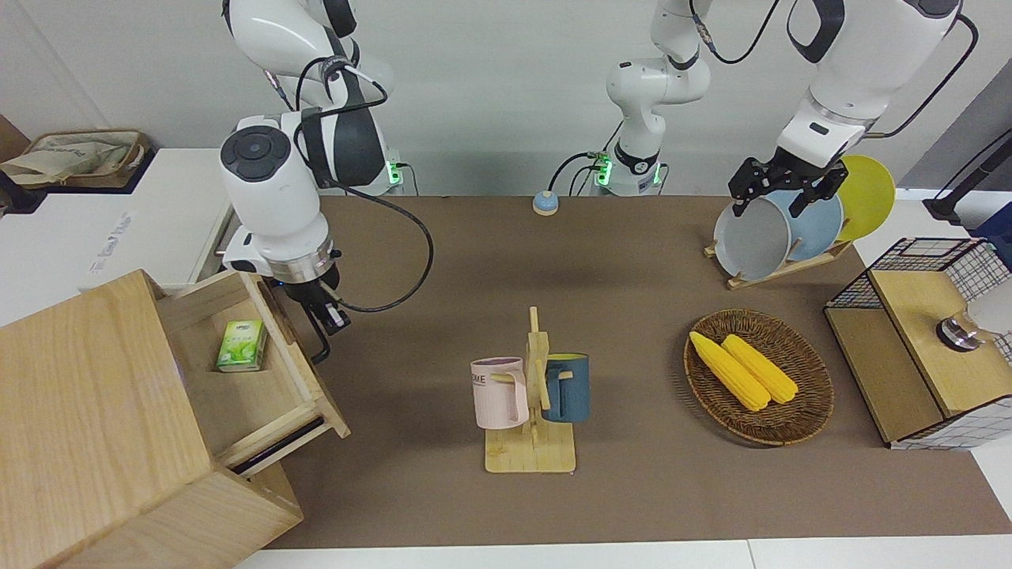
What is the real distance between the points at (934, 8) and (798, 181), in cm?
25.7
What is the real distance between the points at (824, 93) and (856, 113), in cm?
4.3
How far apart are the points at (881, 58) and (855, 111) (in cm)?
6.5
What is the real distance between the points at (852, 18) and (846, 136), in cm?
12.7
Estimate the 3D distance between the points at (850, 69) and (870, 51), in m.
0.03
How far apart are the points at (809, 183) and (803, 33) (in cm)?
20.6
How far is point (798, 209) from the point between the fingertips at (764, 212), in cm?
4.8
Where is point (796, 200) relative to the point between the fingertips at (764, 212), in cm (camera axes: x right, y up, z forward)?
4.4, 1.8, -1.3
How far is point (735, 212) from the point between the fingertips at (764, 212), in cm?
5.3
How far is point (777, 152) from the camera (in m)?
0.68
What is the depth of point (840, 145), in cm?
57.4
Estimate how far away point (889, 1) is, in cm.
49.1
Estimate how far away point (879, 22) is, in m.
0.50
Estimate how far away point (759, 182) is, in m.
0.72
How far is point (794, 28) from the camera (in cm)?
60.9
